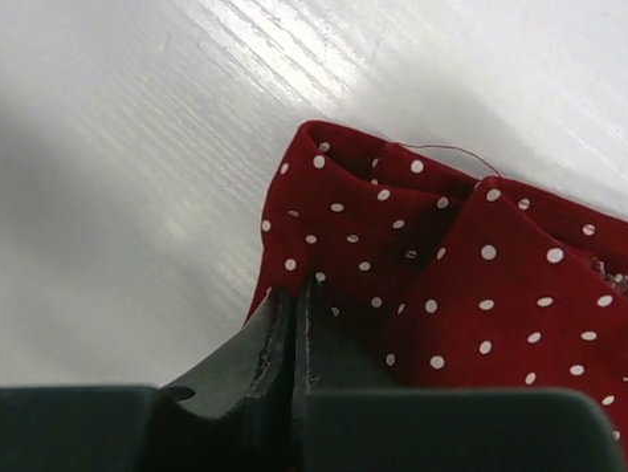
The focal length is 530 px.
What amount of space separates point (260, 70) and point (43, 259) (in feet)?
0.29

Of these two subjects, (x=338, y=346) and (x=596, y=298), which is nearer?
(x=338, y=346)

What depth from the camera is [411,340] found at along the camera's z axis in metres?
0.15

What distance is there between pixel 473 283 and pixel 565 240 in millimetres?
29

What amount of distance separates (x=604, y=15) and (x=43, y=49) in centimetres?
15.7

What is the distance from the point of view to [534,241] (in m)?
0.14

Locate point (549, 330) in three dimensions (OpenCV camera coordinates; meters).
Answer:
(0.065, 0.026, 0.144)

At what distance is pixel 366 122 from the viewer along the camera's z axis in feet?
0.48

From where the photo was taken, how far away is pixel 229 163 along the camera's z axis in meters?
0.15

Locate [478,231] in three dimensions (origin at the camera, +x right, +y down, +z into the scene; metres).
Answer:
(0.044, -0.001, 0.138)

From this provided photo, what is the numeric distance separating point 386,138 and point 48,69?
0.10m

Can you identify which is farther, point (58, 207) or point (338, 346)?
point (58, 207)

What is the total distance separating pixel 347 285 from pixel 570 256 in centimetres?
6.0

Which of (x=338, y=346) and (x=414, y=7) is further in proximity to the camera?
(x=414, y=7)

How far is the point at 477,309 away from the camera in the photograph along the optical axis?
0.471 feet

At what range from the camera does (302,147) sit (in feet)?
0.46

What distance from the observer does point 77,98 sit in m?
0.15

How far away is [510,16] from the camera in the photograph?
139 mm

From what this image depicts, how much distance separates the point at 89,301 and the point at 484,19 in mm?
143

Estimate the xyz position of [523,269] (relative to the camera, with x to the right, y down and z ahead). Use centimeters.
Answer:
(5.6, 0.9, 13.9)

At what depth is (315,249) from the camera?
0.485ft
